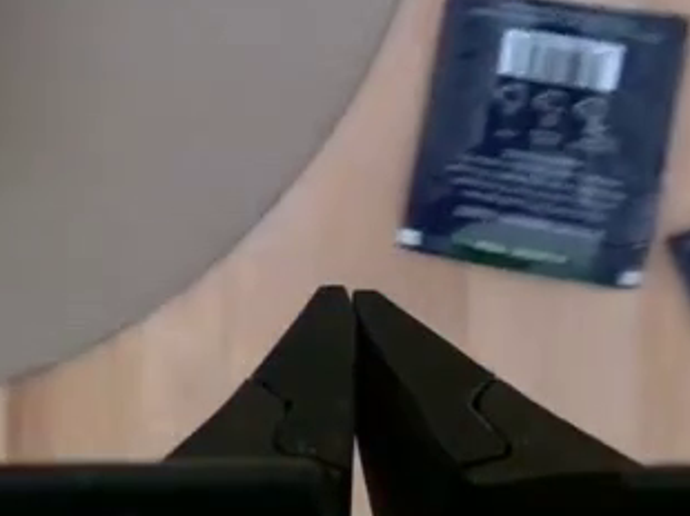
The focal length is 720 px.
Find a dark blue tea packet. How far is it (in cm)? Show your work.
Location: (535, 192)
Edges: (519, 268), (566, 3)
Span in the image = √((566 - 519)² + (268 - 3)²) = 269 px
Actual span ≈ 7.3 cm
Depth = focal length × actual span / span in the image = 720 × 7.3 / 269 = 19.5 cm
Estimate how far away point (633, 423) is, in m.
0.20
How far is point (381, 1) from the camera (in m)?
0.20
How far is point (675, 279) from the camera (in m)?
0.20
